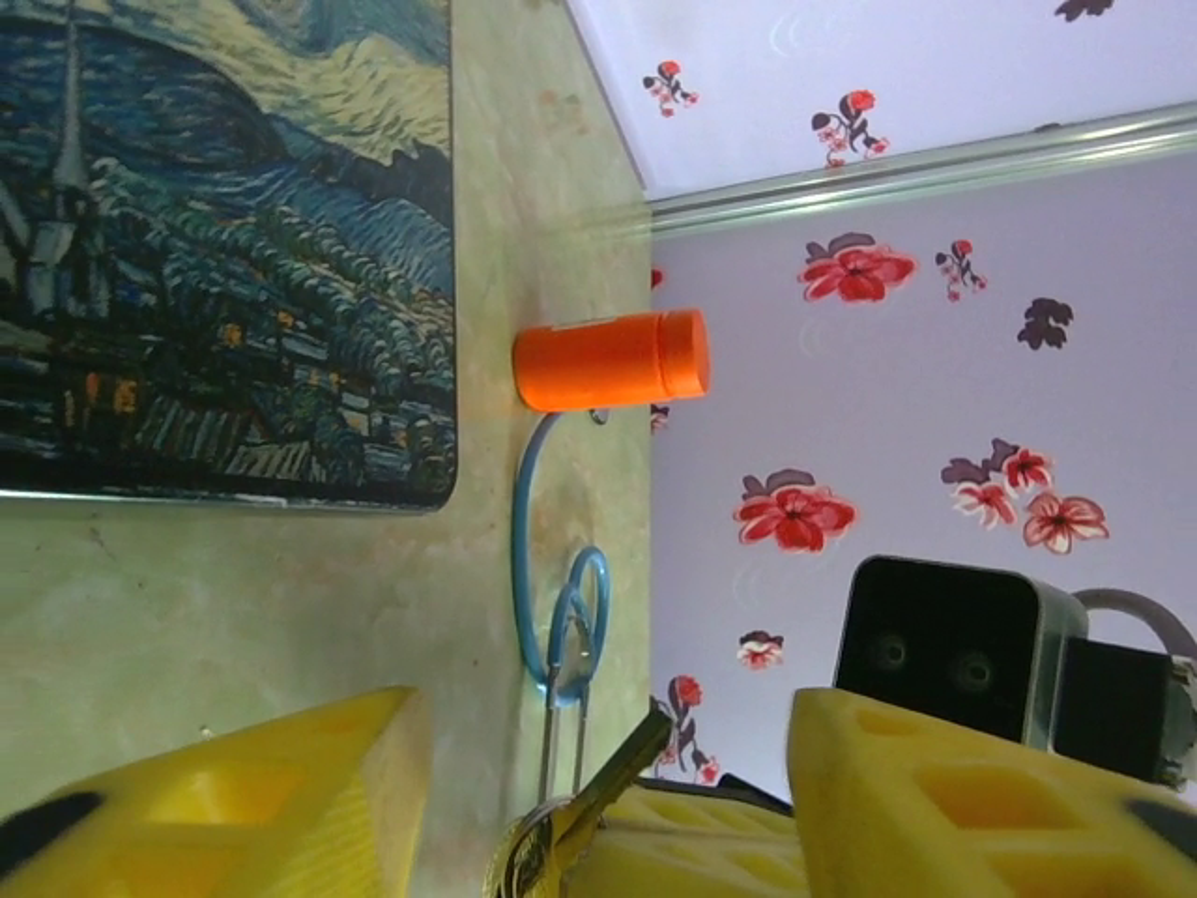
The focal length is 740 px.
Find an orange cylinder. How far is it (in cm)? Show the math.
Pixel: (633, 360)
Endpoints: (607, 321), (615, 404)
Apparent size = sqrt((615 - 607)^2 + (404 - 321)^2) = 83 px
Real size ≈ 4.8 cm
Depth = focal length * real size / apparent size = 740 * 4.8 / 83 = 42.8 cm
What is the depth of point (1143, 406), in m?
0.678
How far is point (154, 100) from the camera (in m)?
0.110
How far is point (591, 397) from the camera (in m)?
0.433
